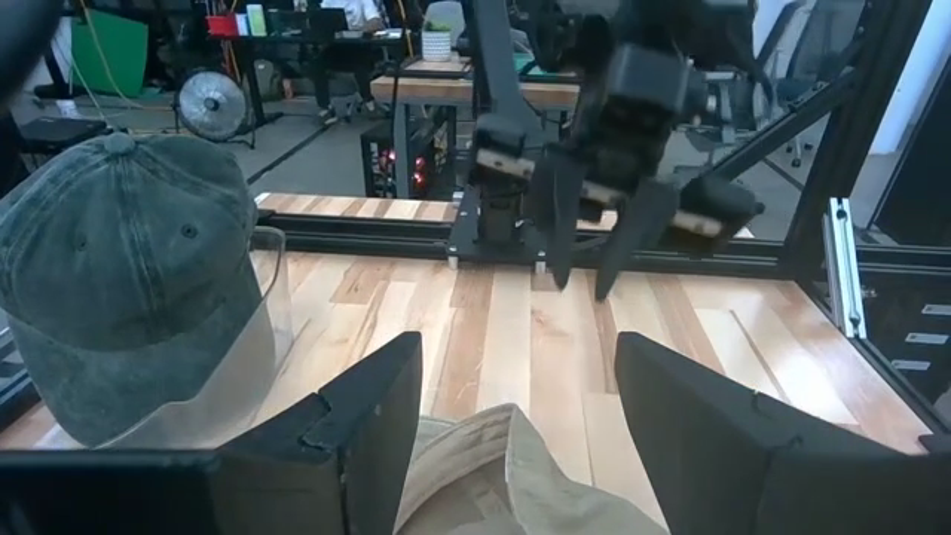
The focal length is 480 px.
To slide the stitched brim seen at [104, 388] horizontally in the image until it touches the tan hat seen at [486, 488], which way does the stitched brim seen at [104, 388] move, right or left? right
Would a robot that believes the grey hat seen at [130, 292] is further right than the tan hat seen at [486, 488] in this view be mistaken? yes
For a loop over y counting up from 0 in top-left-origin pixel coordinates, which is reached first, the grey hat seen at [130, 292] or the stitched brim seen at [104, 388]? the grey hat
If someone slid the grey hat seen at [130, 292] farther out on the gripper's same side, would it move right or left as seen by the camera? left
